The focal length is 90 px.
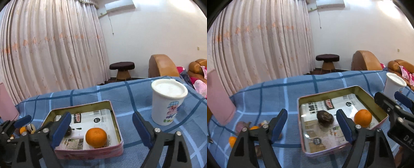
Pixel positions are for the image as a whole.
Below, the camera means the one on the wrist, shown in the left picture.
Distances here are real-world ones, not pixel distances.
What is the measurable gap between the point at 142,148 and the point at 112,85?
8.89 inches

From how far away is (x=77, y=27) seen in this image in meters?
1.392

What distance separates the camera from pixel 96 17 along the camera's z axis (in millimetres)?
1861

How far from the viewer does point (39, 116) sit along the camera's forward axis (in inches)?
10.54

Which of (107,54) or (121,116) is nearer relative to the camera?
(121,116)

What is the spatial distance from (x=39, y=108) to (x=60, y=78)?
3.425 ft

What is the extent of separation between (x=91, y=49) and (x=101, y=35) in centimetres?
65.4

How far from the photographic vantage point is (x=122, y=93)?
0.277m

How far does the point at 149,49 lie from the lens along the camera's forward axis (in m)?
1.913

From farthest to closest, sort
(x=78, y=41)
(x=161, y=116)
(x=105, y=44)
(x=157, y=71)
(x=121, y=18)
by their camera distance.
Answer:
1. (x=105, y=44)
2. (x=121, y=18)
3. (x=78, y=41)
4. (x=157, y=71)
5. (x=161, y=116)

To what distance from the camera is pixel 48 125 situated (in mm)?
108

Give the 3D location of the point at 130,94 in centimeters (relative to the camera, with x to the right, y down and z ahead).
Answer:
(8.9, 3.5, 27.0)

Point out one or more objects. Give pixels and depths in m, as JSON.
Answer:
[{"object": "orange", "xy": [96, 137], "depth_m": 0.142}]

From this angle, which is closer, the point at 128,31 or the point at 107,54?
the point at 128,31

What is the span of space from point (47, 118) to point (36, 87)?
37.90 inches

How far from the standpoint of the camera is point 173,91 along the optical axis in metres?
0.144

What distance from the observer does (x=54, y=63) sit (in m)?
1.133

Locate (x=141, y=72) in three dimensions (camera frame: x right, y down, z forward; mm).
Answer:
(1106, -353, 2279)
